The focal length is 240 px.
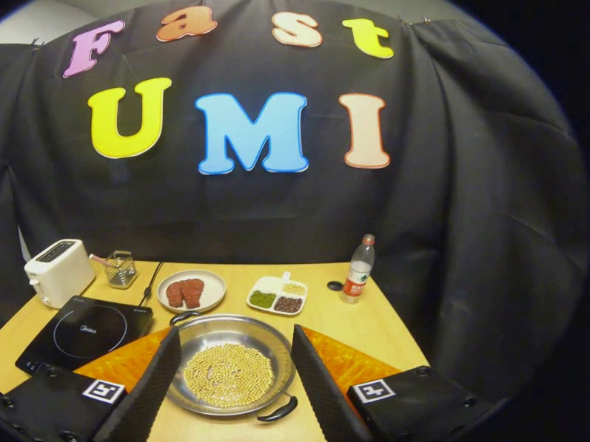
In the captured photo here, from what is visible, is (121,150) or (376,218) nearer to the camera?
(121,150)

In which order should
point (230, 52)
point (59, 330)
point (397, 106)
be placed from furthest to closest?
1. point (397, 106)
2. point (230, 52)
3. point (59, 330)

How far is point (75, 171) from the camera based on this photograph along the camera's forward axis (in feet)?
1.914

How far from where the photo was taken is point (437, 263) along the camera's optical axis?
0.801m

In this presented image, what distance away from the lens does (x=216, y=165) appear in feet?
2.324

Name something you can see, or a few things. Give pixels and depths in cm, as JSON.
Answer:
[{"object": "tabletop", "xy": [370, 327], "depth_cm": 54.9}, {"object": "induction cooktop", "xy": [87, 332], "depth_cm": 30.8}, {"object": "pot", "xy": [229, 365], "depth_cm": 39.2}, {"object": "divided dish", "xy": [277, 297], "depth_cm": 64.0}, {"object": "toaster", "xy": [59, 270], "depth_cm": 39.3}, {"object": "bottle", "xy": [358, 270], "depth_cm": 61.3}]

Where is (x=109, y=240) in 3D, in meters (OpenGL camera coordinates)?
(-0.706, -0.080, -0.707)

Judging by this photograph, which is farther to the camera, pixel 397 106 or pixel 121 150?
pixel 397 106

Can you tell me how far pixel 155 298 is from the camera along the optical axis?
0.569 meters

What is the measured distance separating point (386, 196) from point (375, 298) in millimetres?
416

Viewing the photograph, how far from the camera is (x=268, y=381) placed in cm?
36.5

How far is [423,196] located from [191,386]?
98.4 centimetres

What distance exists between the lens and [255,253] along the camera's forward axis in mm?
838

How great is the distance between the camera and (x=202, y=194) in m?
0.733

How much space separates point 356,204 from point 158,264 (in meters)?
0.767

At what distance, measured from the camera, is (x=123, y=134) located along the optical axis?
59.1cm

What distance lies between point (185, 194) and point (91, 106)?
540mm

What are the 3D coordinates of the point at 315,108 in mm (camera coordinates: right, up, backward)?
(90, 422, -713)
